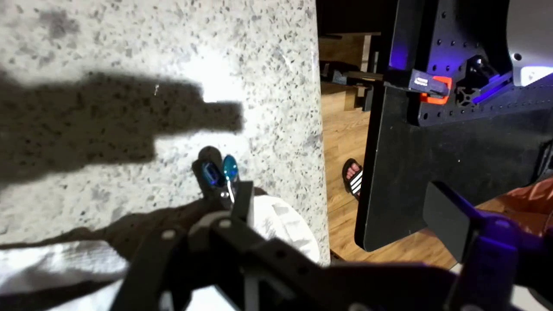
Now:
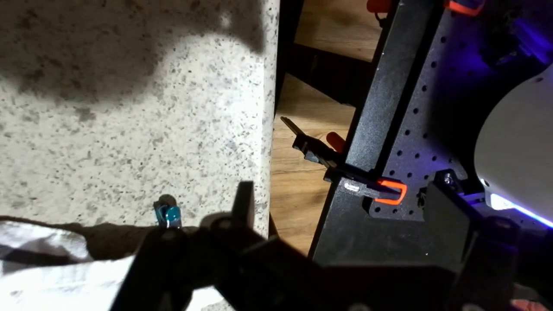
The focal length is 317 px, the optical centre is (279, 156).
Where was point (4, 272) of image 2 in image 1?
out of view
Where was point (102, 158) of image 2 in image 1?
[103, 103]
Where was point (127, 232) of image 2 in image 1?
[161, 221]
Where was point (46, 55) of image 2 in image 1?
out of view
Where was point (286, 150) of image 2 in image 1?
hidden
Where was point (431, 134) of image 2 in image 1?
[460, 16]
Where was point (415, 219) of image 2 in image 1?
[455, 119]
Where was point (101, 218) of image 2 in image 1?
[120, 209]
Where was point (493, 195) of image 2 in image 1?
[524, 69]
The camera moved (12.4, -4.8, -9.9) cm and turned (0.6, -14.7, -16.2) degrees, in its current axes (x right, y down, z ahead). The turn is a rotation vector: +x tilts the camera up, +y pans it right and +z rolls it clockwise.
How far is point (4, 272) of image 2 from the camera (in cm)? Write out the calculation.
In image 1: out of view, so can't triangulate
Depth by eye ≈ 28.3 cm
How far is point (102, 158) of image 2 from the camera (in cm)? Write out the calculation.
In image 1: (103, 103)
Lens distortion: small
With the camera's turn undone = (103, 103) rotated by (-0.6, 14.7, 16.2) degrees = (216, 79)
Parallax in x = 216 - 102 = 114 px
Pixels from centre = 216 - 279 = -63 px
Depth = (focal length · move right - pixels from centre · move ahead) / parallax = (317 · 12.4 - (-63) · (-9.9)) / 114 = (3930.8 - 623.7) / 114 = 3307.1 / 114 = 29.0 cm
